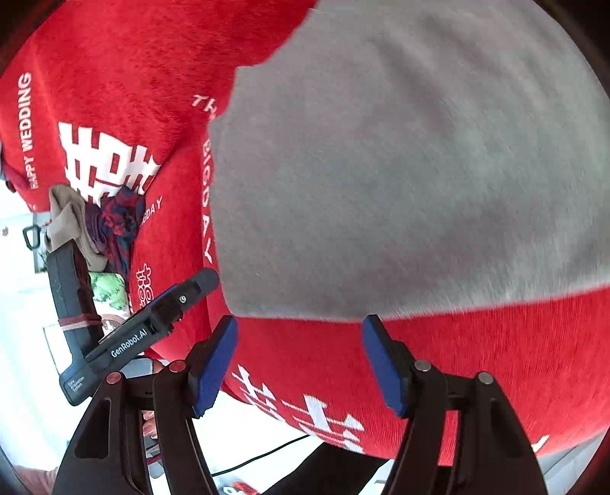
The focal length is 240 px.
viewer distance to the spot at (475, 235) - 10.0 centimetres
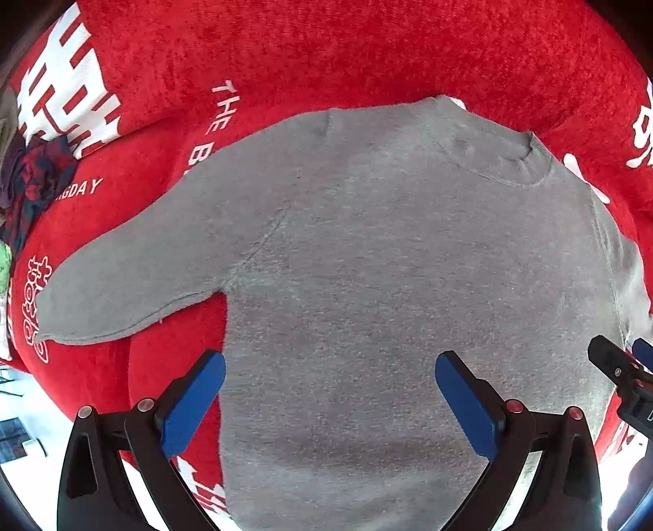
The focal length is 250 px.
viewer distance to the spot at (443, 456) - 13.0 centimetres
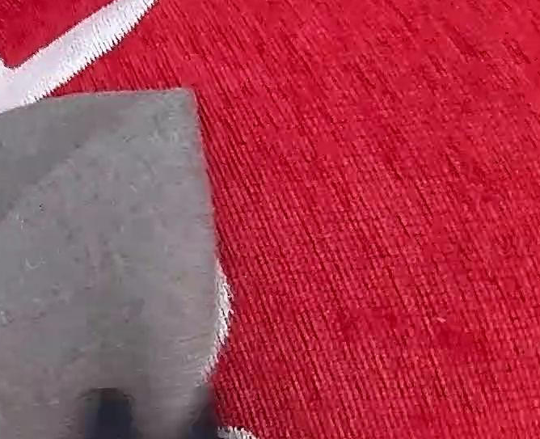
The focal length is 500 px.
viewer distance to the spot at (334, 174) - 13.7 centimetres
